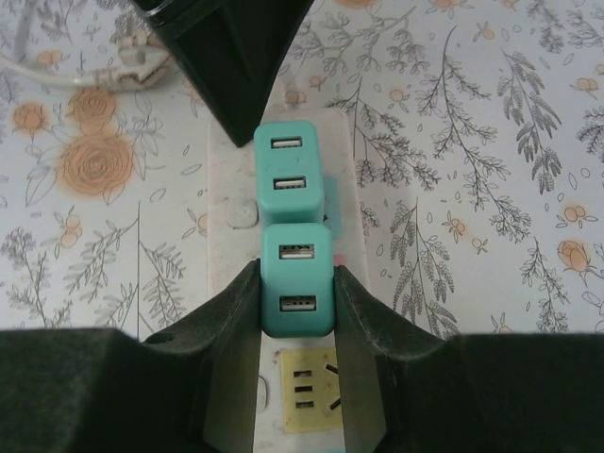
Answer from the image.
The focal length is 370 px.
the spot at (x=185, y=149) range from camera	23 cm
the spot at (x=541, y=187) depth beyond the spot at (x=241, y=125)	5 cm
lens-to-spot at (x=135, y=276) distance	20 cm
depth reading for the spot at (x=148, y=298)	20 cm
